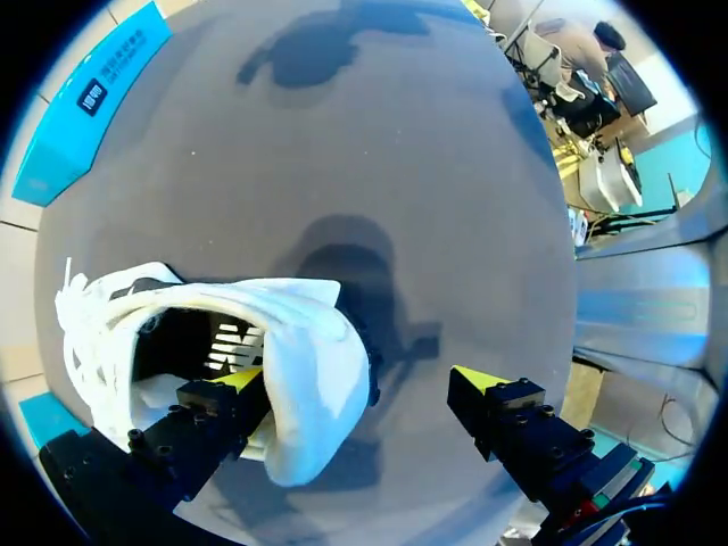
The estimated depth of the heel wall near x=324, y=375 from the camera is 74 mm.
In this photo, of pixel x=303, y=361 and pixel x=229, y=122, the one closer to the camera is pixel x=303, y=361.
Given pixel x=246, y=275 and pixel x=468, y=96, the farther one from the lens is pixel x=468, y=96.
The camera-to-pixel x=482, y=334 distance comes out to 177 mm.
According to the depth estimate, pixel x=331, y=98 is 177 mm from the camera.
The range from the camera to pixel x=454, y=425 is 171 mm.
